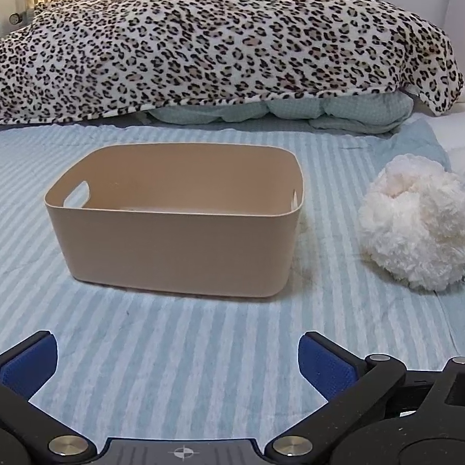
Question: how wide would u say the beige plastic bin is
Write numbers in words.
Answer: ten inches

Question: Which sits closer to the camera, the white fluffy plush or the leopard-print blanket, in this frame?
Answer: the white fluffy plush

